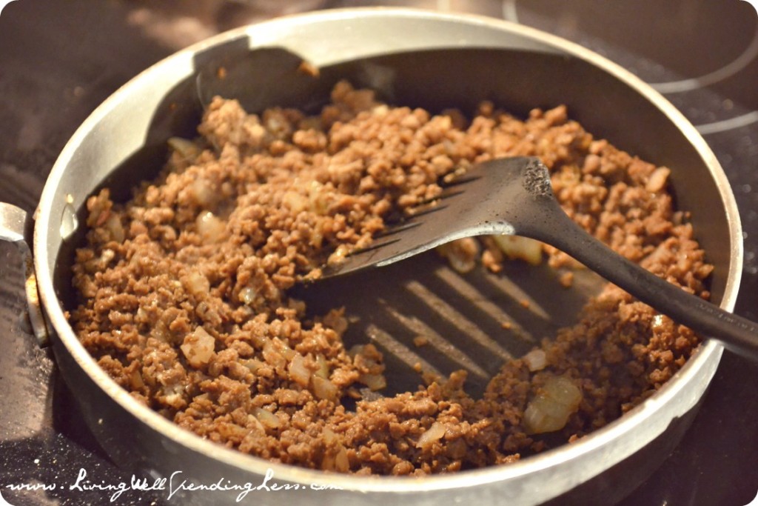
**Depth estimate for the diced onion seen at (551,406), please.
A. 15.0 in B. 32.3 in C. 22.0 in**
A

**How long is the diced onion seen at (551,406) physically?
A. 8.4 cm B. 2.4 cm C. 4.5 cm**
B

